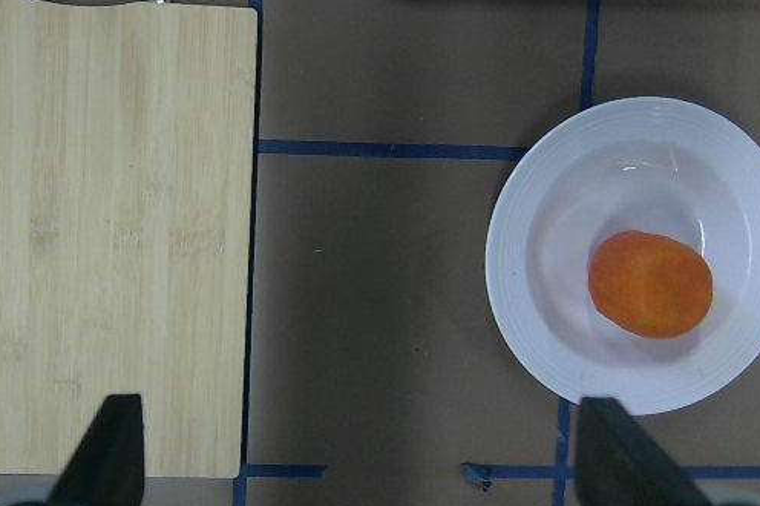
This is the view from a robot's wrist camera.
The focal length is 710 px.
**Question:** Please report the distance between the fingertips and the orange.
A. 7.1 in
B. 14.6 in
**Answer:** B

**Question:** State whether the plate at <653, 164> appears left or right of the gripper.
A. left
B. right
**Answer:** B

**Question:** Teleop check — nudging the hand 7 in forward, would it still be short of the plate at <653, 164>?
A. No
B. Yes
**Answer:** B

